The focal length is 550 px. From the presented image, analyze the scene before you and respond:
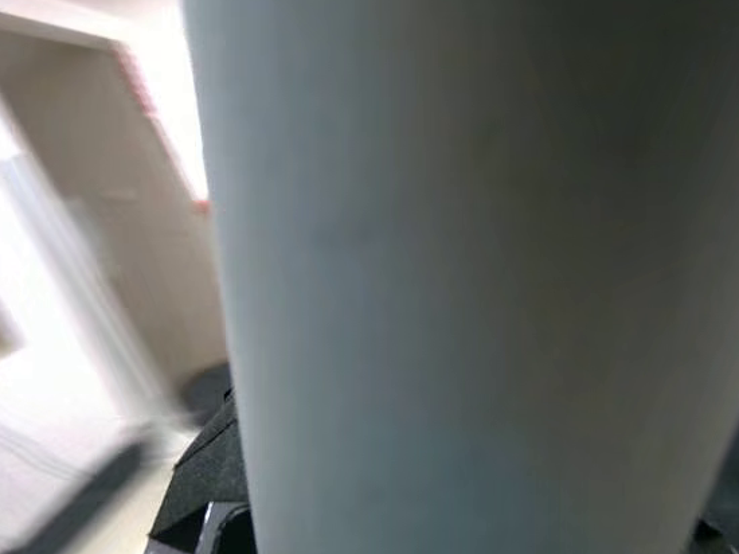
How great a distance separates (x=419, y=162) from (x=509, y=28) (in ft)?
0.034

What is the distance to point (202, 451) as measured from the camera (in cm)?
7.0

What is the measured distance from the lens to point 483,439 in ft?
0.155

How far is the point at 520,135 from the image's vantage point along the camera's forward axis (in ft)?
0.125

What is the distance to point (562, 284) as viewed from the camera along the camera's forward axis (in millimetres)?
42

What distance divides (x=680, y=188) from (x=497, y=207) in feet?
0.045

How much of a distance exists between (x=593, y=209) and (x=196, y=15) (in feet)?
0.119

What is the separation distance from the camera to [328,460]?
5.3 centimetres

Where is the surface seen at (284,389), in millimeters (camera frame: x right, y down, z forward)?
(-8, 11, 52)

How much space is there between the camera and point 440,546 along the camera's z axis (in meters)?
0.055

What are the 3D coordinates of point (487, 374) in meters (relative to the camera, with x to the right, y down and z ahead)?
(0.009, 0.008, 0.044)

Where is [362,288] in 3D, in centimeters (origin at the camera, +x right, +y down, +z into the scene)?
(-0.1, 0.1, 4.4)

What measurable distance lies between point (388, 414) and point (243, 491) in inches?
1.03

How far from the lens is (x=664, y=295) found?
0.143ft

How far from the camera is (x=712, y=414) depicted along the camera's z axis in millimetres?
51

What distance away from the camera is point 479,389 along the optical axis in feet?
0.148

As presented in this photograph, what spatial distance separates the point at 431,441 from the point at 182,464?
0.126 ft
